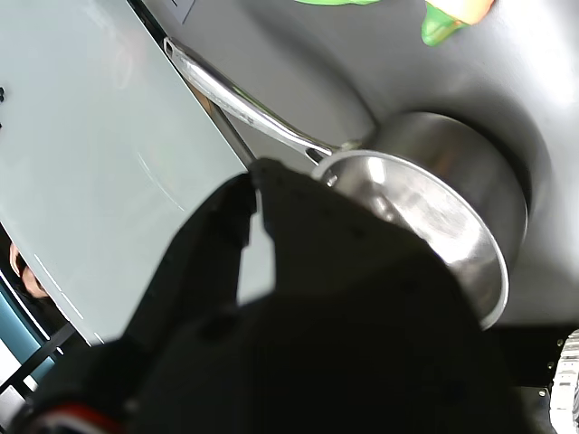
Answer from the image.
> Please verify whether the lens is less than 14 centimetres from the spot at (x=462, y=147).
No
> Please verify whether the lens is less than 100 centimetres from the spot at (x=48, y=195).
Yes
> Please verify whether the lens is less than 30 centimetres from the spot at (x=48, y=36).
No
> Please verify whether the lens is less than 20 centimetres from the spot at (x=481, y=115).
No
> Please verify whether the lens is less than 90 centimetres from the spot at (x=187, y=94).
Yes
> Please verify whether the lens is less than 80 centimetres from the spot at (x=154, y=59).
Yes
